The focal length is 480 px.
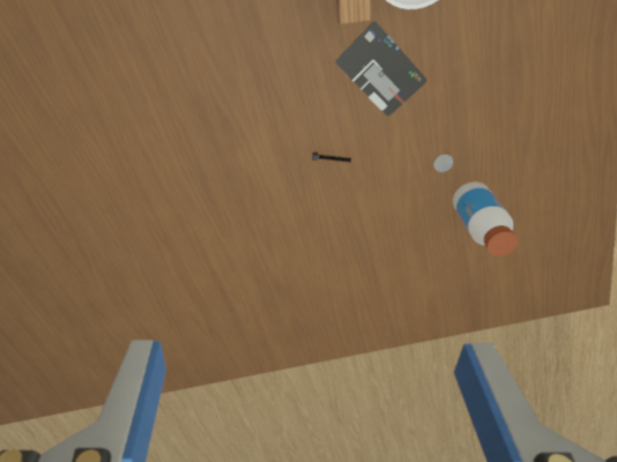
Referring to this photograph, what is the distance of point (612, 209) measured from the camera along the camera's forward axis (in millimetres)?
614

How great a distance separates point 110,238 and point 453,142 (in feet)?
1.440

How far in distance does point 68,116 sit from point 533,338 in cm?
153.8

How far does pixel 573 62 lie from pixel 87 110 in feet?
1.697

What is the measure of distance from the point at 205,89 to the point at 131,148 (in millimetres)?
114

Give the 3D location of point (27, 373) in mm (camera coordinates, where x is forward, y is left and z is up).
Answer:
(736, 459, -232)

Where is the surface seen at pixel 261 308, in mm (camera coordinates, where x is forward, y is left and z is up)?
(679, 68, -112)

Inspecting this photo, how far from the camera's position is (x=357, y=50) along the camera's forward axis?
0.499 metres

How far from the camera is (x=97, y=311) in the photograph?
2.201 ft

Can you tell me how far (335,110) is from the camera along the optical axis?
0.531 m

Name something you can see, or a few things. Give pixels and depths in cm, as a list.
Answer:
- block (352, 4): 45.0 cm
- card (380, 69): 51.0 cm
- bolt (318, 156): 55.2 cm
- coin (443, 163): 56.9 cm

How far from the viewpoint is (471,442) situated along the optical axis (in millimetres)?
1887

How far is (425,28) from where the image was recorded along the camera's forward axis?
19.38 inches

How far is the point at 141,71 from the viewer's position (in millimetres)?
498

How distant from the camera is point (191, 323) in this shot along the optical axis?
690mm
